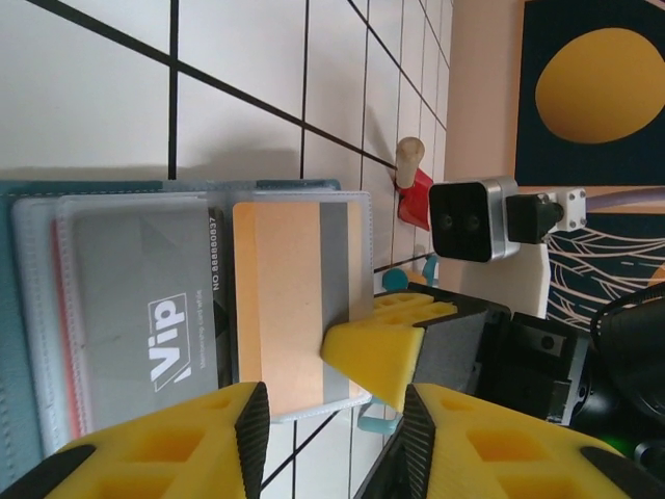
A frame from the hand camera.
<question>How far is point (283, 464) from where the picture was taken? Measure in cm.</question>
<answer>Its depth is about 24 cm.</answer>
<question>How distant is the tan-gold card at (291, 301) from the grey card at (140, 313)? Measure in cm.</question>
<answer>Close to 6 cm.</answer>
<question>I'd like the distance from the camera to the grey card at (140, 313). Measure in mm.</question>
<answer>Maybe 126 mm.</answer>
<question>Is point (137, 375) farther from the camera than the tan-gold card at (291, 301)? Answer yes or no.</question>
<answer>No.</answer>
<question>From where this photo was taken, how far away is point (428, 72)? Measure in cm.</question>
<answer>53 cm.</answer>
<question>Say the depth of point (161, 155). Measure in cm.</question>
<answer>It's 15 cm away.</answer>
